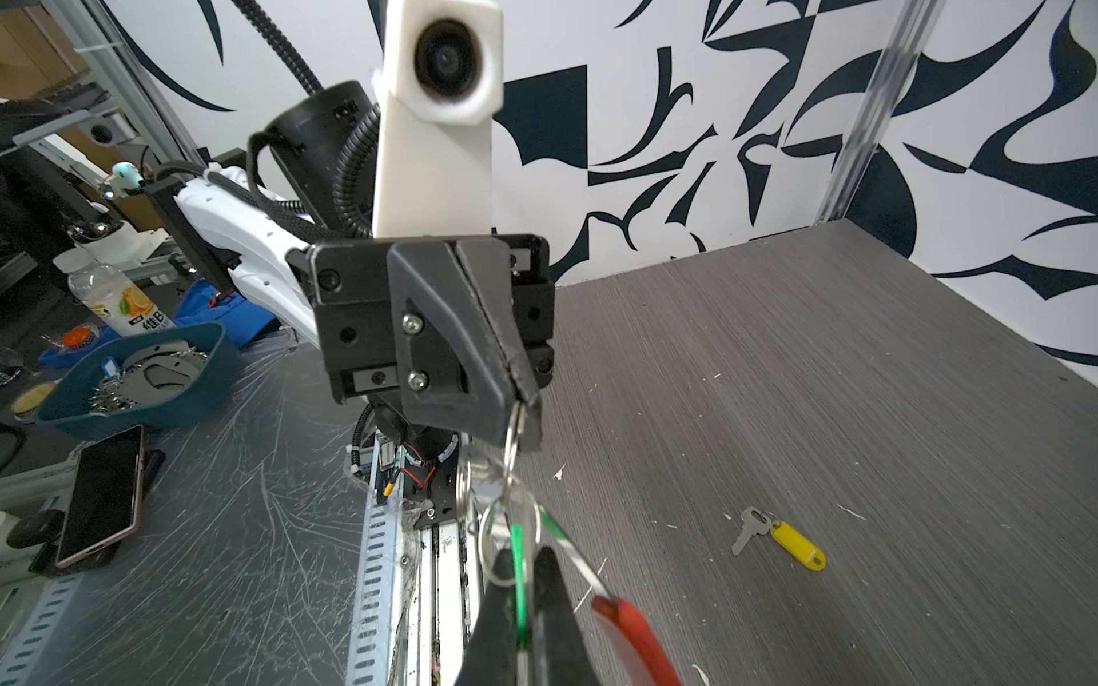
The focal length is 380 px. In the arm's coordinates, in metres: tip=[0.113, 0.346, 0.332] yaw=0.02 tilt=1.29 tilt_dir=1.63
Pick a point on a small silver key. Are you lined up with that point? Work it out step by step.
Small silver key: at (756, 522)
Where the gripper would land if lowered vertically: (519, 566)
Offset right in the picture ≈ 0.195 m
Offset up in the picture ≈ 0.131 m
Picture right, in the arm's axes = (cos(yaw), sin(yaw)) = (cos(0.02), sin(0.02)) = (1.000, 0.020)
Picture up, in the arm's axes = (-sin(yaw), cos(yaw)) = (-0.020, 1.000)
Move = offset right × picture right + offset up × picture up = 0.195 × (1.000, 0.020) + 0.131 × (-0.020, 1.000) = (0.192, 0.135) m
Target = tip + move = (0.113, 0.346) + (0.192, 0.135) = (0.305, 0.481) m
Distance to move = √(0.192² + 0.135²) = 0.235 m
Lined up (within 0.02 m)? 0.235 ≥ 0.02, so no
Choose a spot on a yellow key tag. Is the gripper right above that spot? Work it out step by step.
Yellow key tag: at (802, 549)
Where the gripper would land if lowered vertically: (519, 566)
Offset right in the picture ≈ 0.224 m
Offset up in the picture ≈ 0.105 m
Picture right, in the arm's axes = (cos(yaw), sin(yaw)) = (cos(0.02), sin(0.02)) = (1.000, 0.020)
Picture up, in the arm's axes = (-sin(yaw), cos(yaw)) = (-0.020, 1.000)
Move = offset right × picture right + offset up × picture up = 0.224 × (1.000, 0.020) + 0.105 × (-0.020, 1.000) = (0.222, 0.109) m
Target = tip + move = (0.113, 0.346) + (0.222, 0.109) = (0.335, 0.455) m
Distance to move = √(0.222² + 0.109²) = 0.247 m
Lined up (within 0.02 m)? 0.247 ≥ 0.02, so no
